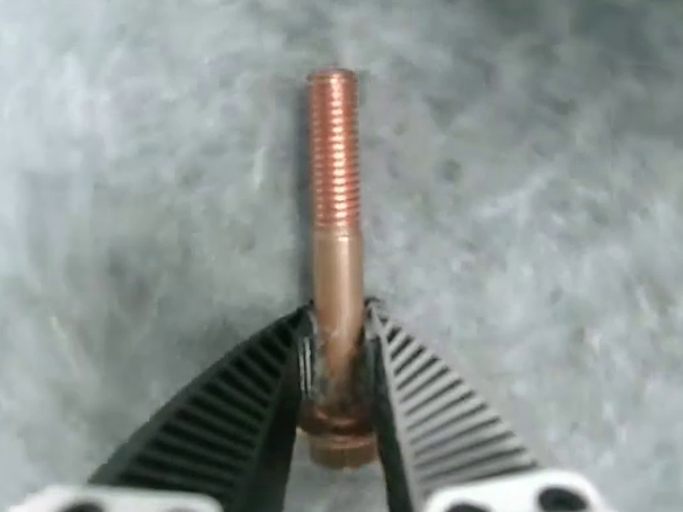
Q: Camera-wise, the spot at x=171, y=75 or the spot at x=663, y=238, which is closer?
A: the spot at x=663, y=238
Q: Camera-wise, the spot at x=114, y=479 or the copper bolt @ x=333, y=169, which is closer?
A: the spot at x=114, y=479
Q: Camera-wise, the spot at x=477, y=326 or the spot at x=404, y=348, which is closer?
A: the spot at x=404, y=348
Q: Measure the straight-line distance from the spot at x=114, y=479 to the copper bolt @ x=333, y=169. (Unit: cm)
A: 6.8 cm
